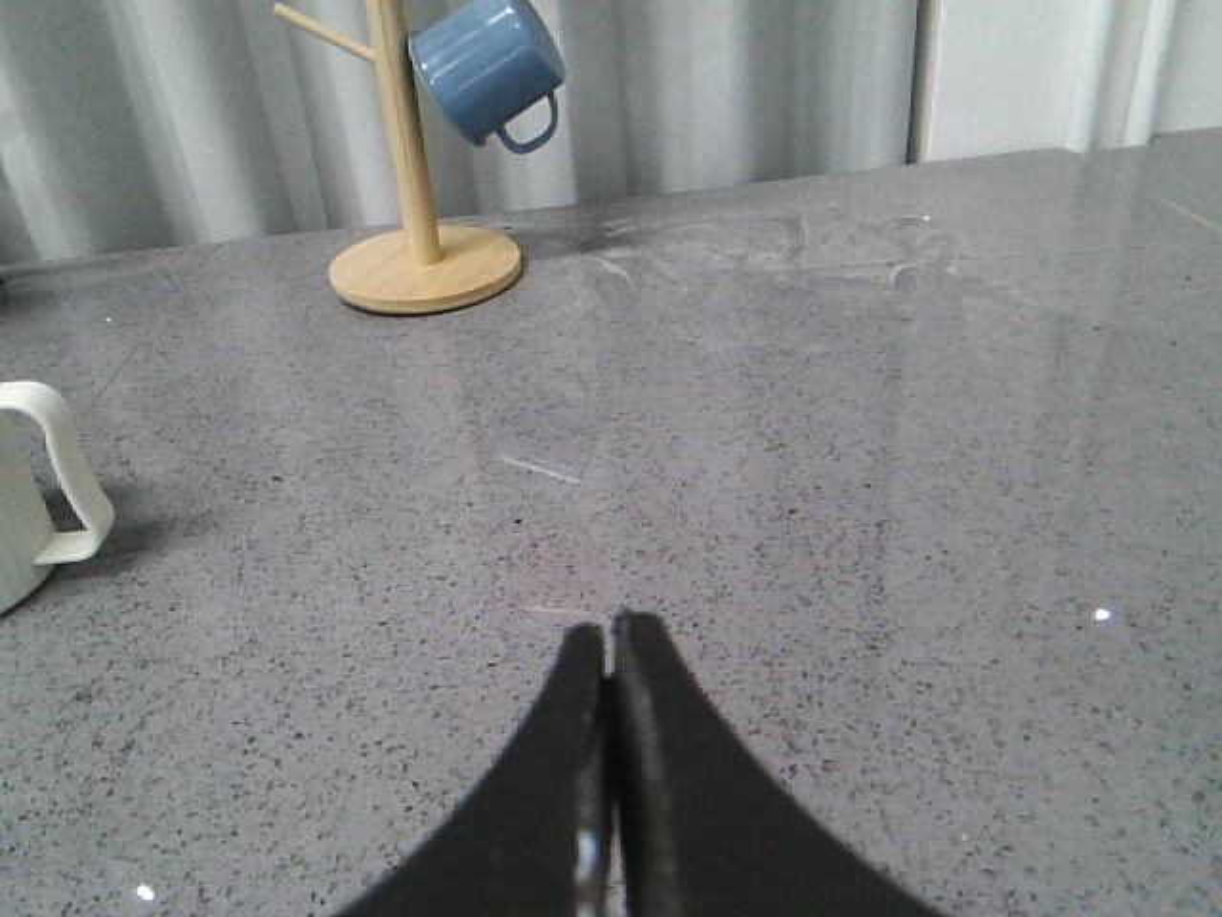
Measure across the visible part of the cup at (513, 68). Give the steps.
Physical span ≈ 7.7 cm
Endpoints: (443, 110), (554, 45)
Span in the image = √((554 - 443)² + (110 - 45)²) = 129 px
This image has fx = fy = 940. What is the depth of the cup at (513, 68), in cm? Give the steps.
Distance = focal length × physical span / span in the image = 940 × 7.7 / 129 = 56.1 cm
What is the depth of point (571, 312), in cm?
57.4
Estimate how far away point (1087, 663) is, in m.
0.306
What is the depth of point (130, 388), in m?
0.531
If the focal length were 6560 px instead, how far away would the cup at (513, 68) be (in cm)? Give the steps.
Distance = focal length × physical span / span in the image = 6560 × 7.7 / 129 = 391.6 cm
